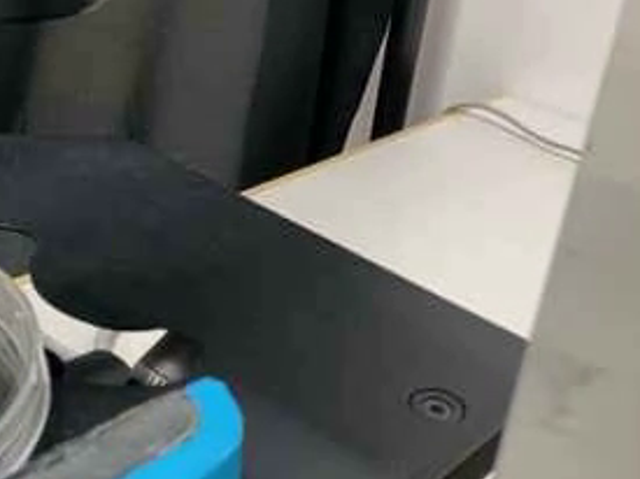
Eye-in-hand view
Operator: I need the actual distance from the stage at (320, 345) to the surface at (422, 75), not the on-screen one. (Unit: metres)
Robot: About 0.87 metres
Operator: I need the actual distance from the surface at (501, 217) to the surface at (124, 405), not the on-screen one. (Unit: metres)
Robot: About 0.62 metres
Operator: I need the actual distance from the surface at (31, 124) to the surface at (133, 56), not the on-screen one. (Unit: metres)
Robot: About 0.11 metres
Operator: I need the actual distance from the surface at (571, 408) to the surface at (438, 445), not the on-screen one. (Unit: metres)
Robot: About 0.10 metres
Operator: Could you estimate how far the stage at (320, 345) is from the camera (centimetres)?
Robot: About 23 centimetres
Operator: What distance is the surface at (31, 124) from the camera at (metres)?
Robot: About 0.83 metres
